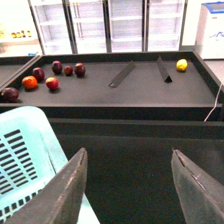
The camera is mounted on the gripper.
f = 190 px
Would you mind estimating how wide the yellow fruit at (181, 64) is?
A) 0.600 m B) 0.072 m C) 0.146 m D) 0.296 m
B
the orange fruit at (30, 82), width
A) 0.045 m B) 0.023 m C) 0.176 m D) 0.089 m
D
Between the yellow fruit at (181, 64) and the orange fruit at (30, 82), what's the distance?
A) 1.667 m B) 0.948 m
B
